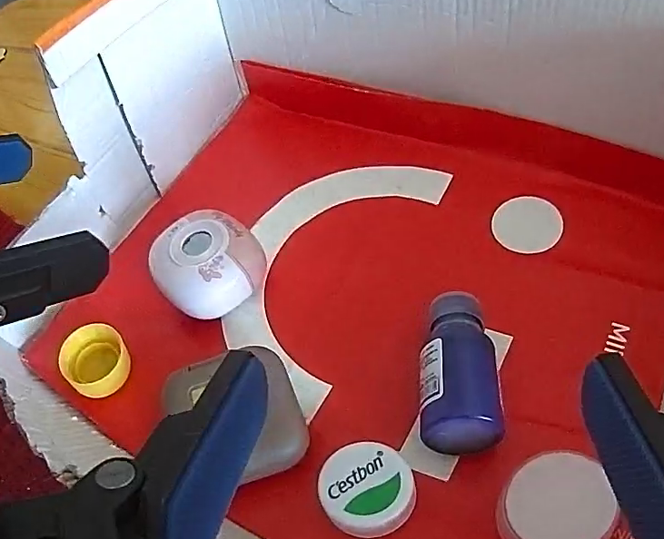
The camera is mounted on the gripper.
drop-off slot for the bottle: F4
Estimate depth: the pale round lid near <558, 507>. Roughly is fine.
Around 14 cm.
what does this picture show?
a few small items, including a purple bottle, some caps and a rounded white gadget, sit on a red printed surface with white cardboard walls, with dark gripper fingers around the edges.
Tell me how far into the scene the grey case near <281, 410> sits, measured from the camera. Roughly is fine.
Around 18 cm.
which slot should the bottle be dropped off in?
slot F4
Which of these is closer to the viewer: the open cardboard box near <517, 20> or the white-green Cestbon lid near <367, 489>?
The white-green Cestbon lid.
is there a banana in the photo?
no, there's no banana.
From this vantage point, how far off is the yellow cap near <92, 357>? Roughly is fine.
Around 21 cm.
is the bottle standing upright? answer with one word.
yes
